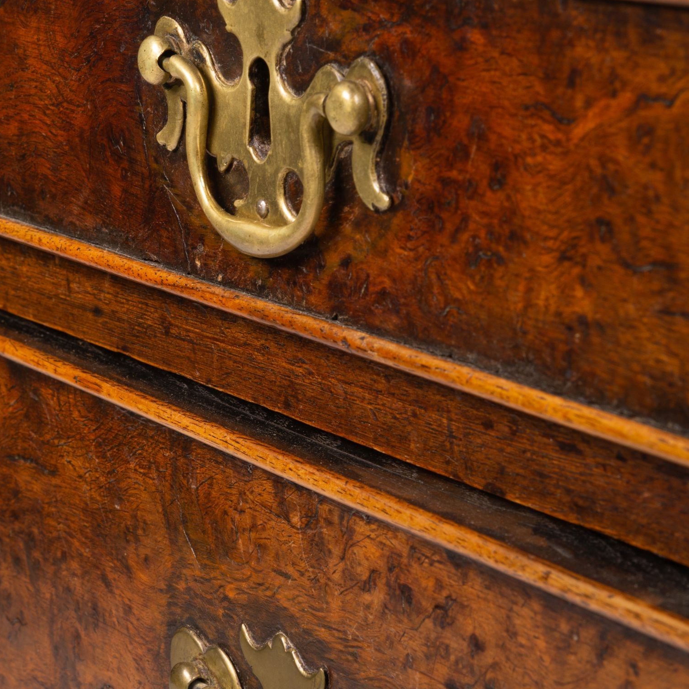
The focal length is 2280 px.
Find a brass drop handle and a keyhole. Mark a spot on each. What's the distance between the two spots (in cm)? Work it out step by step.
Brass drop handle: pixel (281, 132), depth ≈ 57.5 cm
Keyhole: pixel (259, 109), depth ≈ 58.4 cm
Gap in the image plane ≈ 0.8 cm
Depth gap = 58.4 − 57.5 = 0.9 cm
Straight-line distance = √(gap in the image plane² + depth gap²) = √(0.8² + 0.9²) = 1.2 cm
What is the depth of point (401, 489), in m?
0.581
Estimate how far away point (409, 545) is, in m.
0.580
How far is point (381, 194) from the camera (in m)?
0.558
